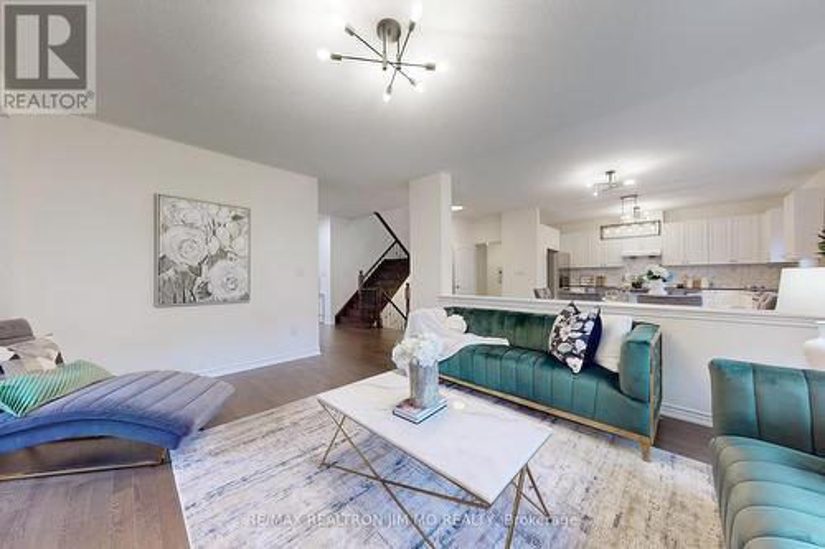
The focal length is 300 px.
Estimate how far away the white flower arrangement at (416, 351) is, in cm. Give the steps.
Opposite edges: (391, 353), (440, 353)
Real size ≈ 26.4 cm
Size in pixels = 440 − 391 = 49 px
Depth = focal length × real size ÷ size in pixels = 300 × 26.4 ÷ 49 = 161.6 cm
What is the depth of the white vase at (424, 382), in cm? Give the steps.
Opposite edges: (421, 364), (423, 409)
Real size ≈ 24.6 cm
Size in pixels = √((423 − 421)² + (409 − 364)²) = 45 px
Depth = focal length × real size ÷ size in pixels = 300 × 24.6 ÷ 45 = 164.0 cm
